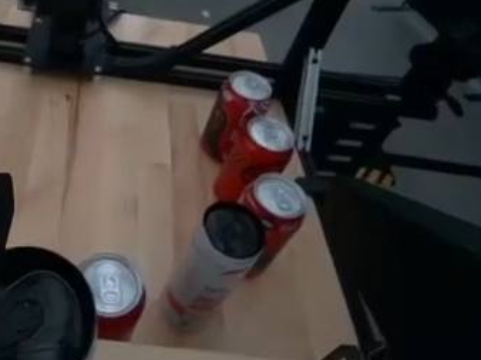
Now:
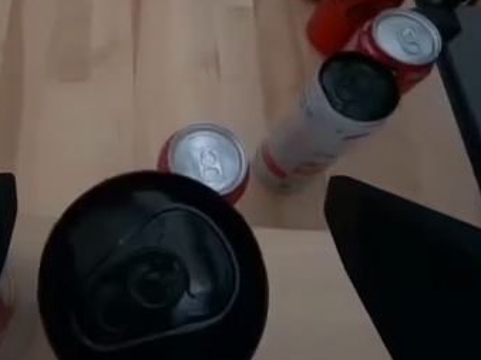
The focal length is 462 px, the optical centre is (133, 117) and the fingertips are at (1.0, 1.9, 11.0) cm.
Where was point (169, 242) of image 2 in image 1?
[36, 294]
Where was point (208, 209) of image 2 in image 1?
[66, 277]
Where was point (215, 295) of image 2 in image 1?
[59, 330]
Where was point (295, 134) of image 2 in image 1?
[189, 271]
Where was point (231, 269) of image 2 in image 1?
[73, 315]
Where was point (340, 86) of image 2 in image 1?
[220, 229]
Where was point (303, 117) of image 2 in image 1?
[194, 255]
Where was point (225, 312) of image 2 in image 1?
[70, 341]
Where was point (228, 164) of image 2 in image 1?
[126, 290]
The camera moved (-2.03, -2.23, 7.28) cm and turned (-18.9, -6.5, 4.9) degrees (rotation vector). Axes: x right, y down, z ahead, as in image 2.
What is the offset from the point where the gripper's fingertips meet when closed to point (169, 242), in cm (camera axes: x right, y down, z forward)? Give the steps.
Match in image 1: (36, 294)
Lens distortion: small
Corrected for the turn = (36, 294) rotated by (18.9, 6.5, -4.9) degrees = (103, 137)
Disparity in y = 137 - 242 = -105 px
Pixels from centre = 137 - 117 = 20 px
Depth = (focal length · move down - pixels from centre · move ahead) / disparity = (462 · (-2.23) - 20 · 7.28) / (-105) = (-1030.26 - 145.6) / (-105) = -1175.86 / (-105) = 11.2 cm
Right of the camera = (x - centre x) · depth / focal length = (169 - 133) · 11.2 / 462 = 0.9 cm
Down from the camera = (y - centre y) · depth / focal length = (242 - 117) · 11.2 / 462 = 3.0 cm
Offset = (right, down, depth) - fingertips = (0.9, 3.0, 11.2) - (1.0, 1.9, 11.0) = (-0.1, 1.1, 0.2) cm
If I closed now, would that point be between the fingertips? maybe
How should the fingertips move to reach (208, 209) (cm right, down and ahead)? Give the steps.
Match in image 1: (66, 277)
Lens distortion: small
Corrected for the turn = (66, 277) rotated by (18.9, 6.5, -4.9) degrees = (128, 121)
Disparity in y = 121 - 209 = -88 px
Pixels from centre = 121 - 117 = 4 px
Depth = (focal length · move down - pixels from centre · move ahead) / disparity = (462 · (-2.23) - 4 · 7.28) / (-88) = (-1030.26 - 29.12) / (-88) = -1059.38 / (-88) = 12.0 cm
Right of the camera = (x - centre x) · depth / focal length = (208 - 133) · 12.0 / 462 = 1.9 cm
Down from the camera = (y - centre y) · depth / focal length = (209 - 117) · 12.0 / 462 = 2.4 cm
Offset = (right, down, depth) - fingertips = (1.9, 2.4, 12.0) - (1.0, 1.9, 11.0) = (0.9, 0.5, 1.0) cm
If I closed now, would that point be between the fingertips? maybe
